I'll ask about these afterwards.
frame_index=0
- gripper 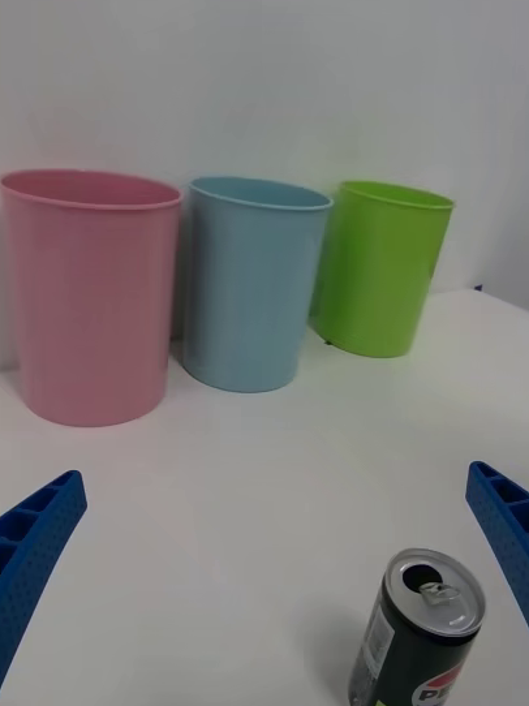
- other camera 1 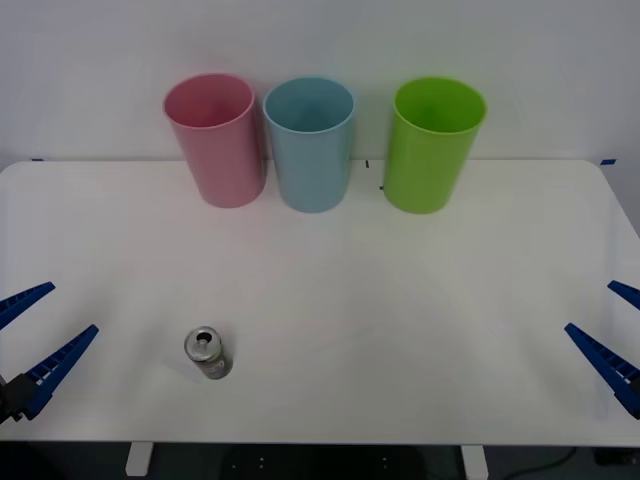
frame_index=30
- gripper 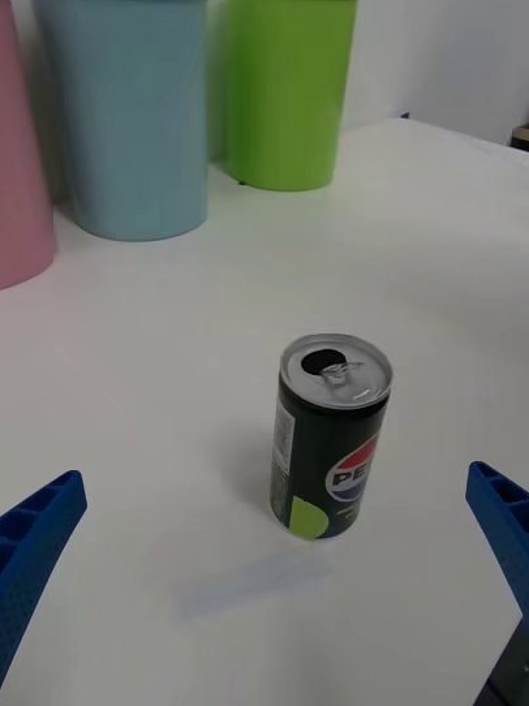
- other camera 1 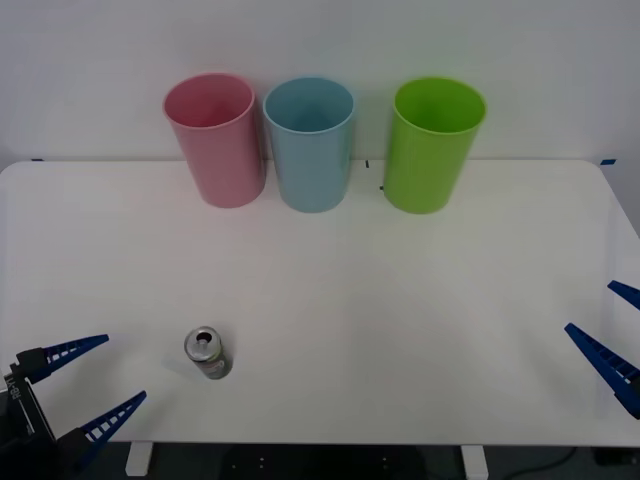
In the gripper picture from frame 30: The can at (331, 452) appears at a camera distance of 23 centimeters.
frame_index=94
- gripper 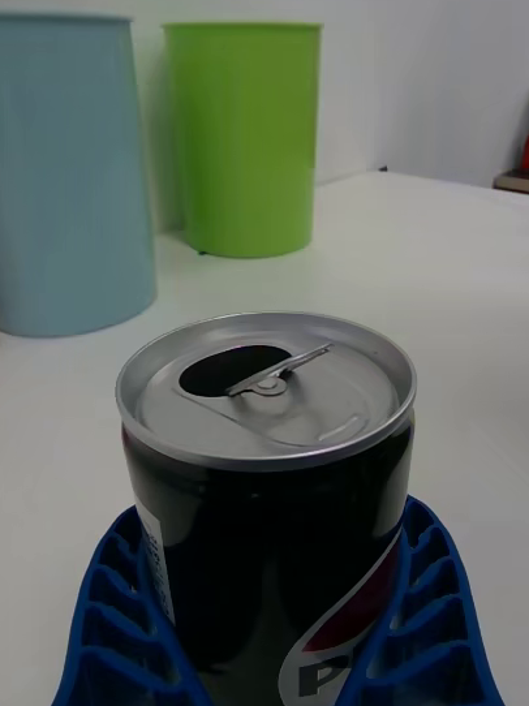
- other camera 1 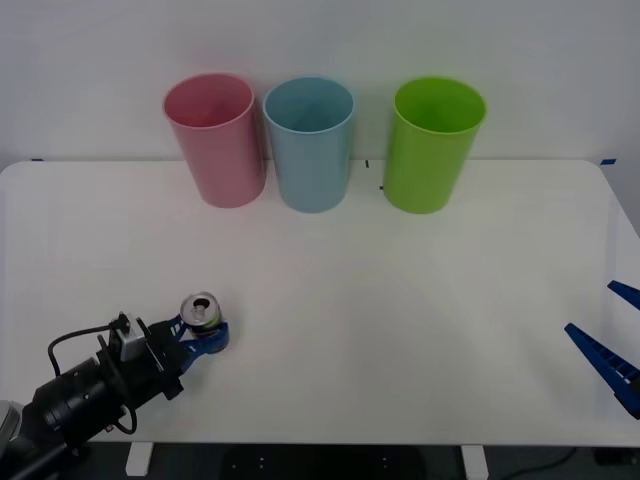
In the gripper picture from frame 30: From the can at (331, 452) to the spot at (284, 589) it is 8 centimeters.
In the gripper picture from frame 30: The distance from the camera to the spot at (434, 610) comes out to 25 centimeters.
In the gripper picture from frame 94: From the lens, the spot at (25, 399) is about 35 centimeters away.
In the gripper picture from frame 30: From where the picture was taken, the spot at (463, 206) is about 66 centimeters away.
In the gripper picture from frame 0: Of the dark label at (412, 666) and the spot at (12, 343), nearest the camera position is the dark label at (412, 666).
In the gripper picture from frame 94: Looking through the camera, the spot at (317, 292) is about 48 centimeters away.
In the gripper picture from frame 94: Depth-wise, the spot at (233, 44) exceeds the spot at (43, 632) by 24 centimeters.
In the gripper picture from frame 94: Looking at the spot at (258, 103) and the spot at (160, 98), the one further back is the spot at (160, 98).
